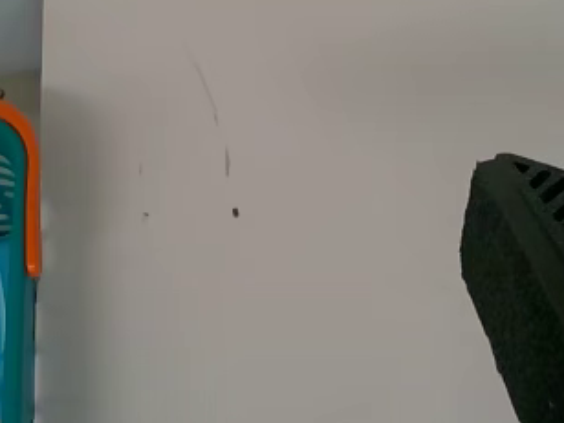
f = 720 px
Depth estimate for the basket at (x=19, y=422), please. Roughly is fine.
0.37 metres.
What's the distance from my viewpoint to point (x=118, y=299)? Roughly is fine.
0.45 metres.
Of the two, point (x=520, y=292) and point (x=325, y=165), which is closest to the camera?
Point (x=520, y=292).
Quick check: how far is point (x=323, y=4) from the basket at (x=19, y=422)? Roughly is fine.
0.35 metres.
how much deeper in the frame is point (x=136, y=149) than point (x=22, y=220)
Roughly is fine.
0.09 metres.
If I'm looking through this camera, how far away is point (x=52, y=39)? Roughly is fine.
0.51 metres.
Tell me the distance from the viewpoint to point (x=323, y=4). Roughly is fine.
0.53 metres.
